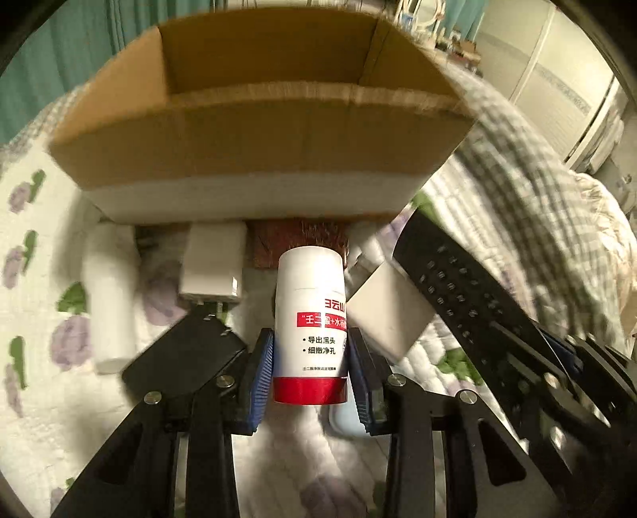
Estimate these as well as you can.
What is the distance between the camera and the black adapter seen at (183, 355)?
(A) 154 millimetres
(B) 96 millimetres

B

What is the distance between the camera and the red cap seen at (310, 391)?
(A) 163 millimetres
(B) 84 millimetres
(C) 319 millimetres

B

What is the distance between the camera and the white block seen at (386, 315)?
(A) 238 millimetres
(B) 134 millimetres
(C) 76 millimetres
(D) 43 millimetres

B

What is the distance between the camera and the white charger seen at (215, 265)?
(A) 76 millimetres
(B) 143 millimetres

B

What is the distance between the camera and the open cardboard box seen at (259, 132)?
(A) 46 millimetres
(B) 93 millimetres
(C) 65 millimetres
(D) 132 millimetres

B

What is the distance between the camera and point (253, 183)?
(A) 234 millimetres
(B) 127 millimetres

B

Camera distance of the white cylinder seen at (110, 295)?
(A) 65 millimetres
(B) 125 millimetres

B

